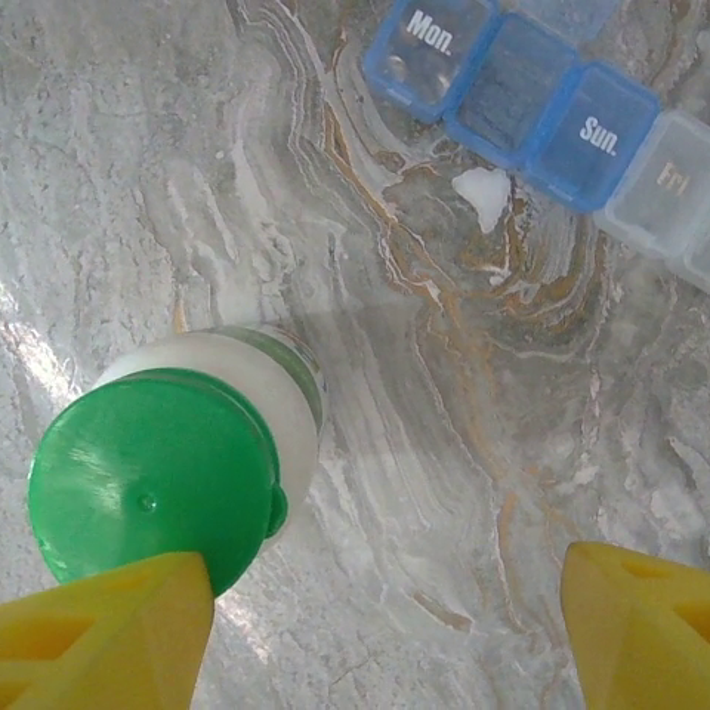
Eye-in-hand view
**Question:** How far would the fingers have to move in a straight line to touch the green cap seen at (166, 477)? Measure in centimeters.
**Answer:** I estimate 3.8 centimeters.

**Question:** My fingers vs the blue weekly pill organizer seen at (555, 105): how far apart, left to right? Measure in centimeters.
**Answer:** 5.3 centimeters right to line up with the blue weekly pill organizer seen at (555, 105).

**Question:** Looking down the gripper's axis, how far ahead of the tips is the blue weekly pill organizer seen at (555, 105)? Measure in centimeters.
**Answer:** Approx. 12.0 centimeters.

